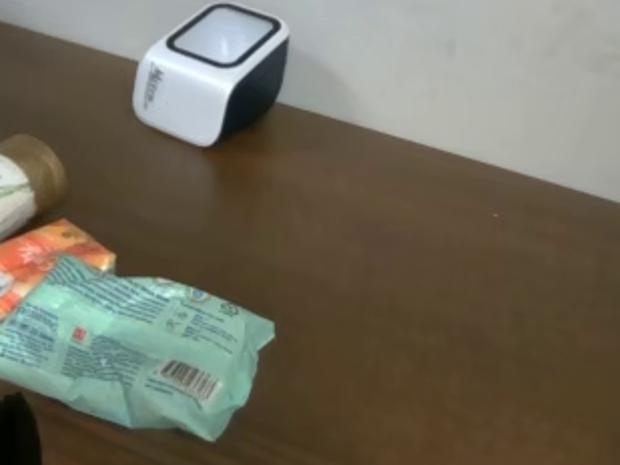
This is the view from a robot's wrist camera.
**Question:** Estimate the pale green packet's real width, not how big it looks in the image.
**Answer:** 6.3 centimeters

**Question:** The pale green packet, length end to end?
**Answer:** 10.8 centimeters

